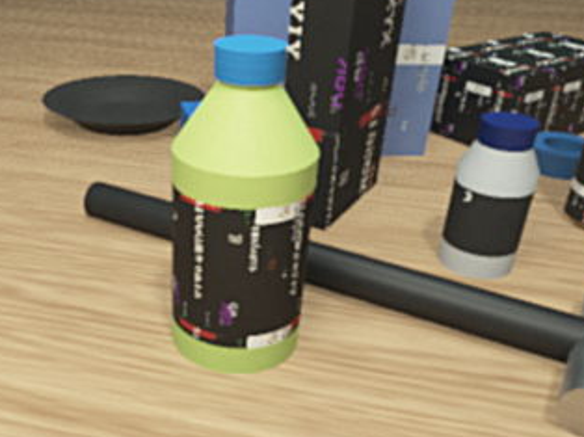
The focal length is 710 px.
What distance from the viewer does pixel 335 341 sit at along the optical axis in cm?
36.5

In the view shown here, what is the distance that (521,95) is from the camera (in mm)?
597

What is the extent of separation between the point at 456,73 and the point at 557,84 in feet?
0.26

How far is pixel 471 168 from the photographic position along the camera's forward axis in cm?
41.7

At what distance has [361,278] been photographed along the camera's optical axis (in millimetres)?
386

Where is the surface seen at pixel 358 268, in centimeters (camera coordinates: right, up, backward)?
(3.5, -2.8, -38.8)

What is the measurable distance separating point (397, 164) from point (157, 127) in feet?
0.67

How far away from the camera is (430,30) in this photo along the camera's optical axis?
22.28 inches

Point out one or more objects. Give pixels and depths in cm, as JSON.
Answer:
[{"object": "box", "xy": [346, 47], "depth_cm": 42.3}, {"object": "bottle", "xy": [240, 214], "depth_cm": 29.5}, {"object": "plate", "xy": [121, 103], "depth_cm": 67.7}]

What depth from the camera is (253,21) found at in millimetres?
537

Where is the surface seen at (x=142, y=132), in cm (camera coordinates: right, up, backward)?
(-13.0, 7.4, -61.0)

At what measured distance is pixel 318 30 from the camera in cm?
42.7

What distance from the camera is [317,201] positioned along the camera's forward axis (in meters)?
0.47

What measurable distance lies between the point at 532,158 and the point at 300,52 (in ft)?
0.47

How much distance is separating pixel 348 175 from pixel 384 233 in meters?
0.04
